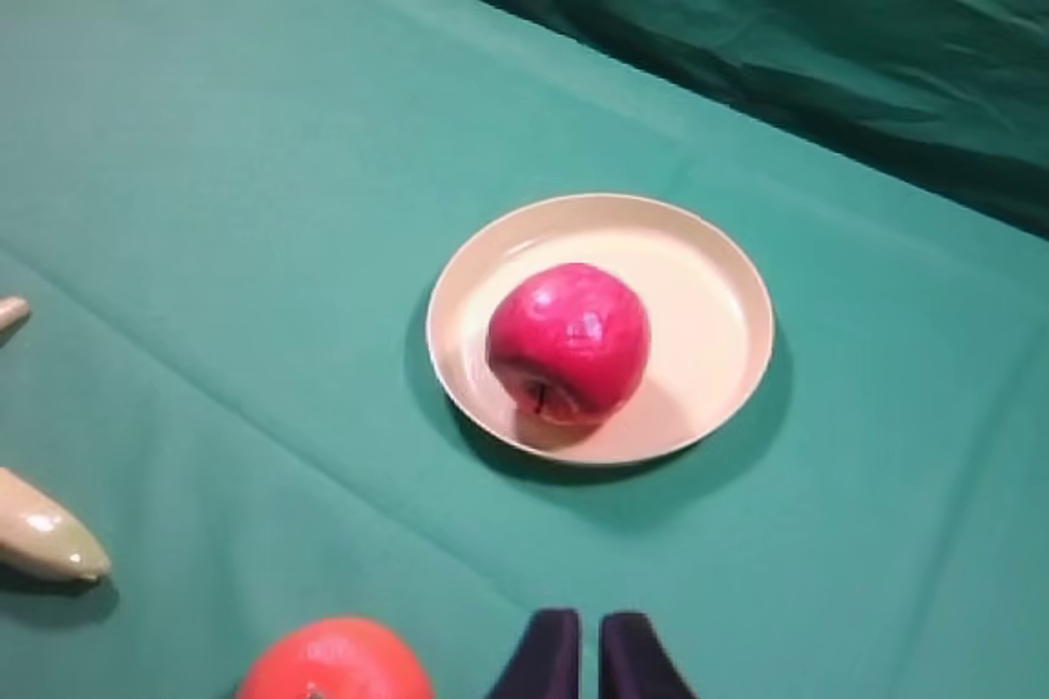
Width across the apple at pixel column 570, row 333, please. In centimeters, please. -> 7.8 cm
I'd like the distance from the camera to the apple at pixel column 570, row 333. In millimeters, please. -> 406 mm
